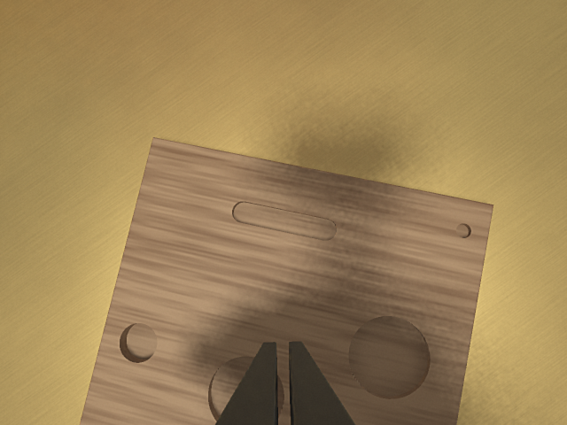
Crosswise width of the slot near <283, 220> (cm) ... 1
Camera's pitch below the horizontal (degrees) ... 82
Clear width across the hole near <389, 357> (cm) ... 3
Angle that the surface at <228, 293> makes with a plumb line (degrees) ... 90
